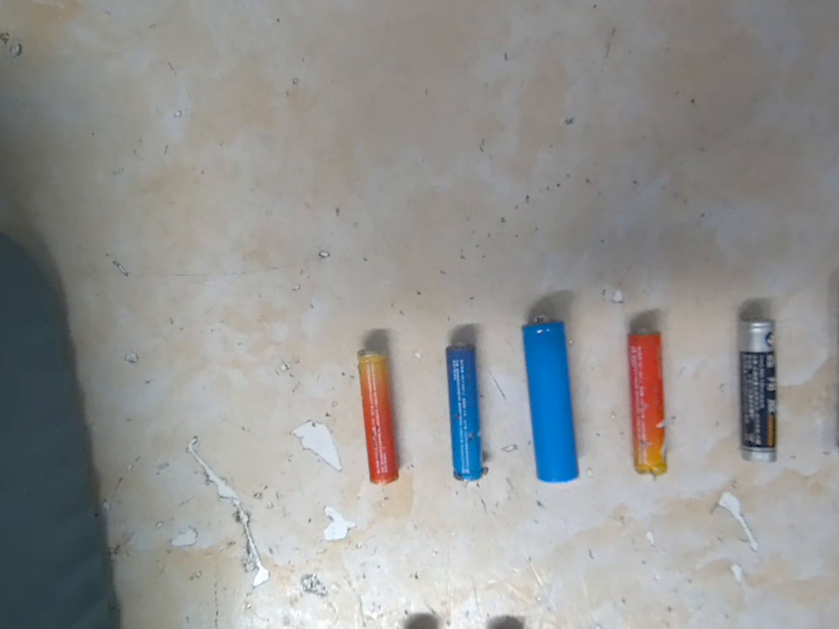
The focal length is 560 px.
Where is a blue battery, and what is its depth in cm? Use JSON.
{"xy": [541, 335], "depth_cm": 17.8}
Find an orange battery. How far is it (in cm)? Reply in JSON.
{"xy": [641, 341], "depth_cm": 17.8}
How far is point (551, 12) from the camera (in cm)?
18.3
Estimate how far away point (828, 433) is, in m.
0.182
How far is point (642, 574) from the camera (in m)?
0.193
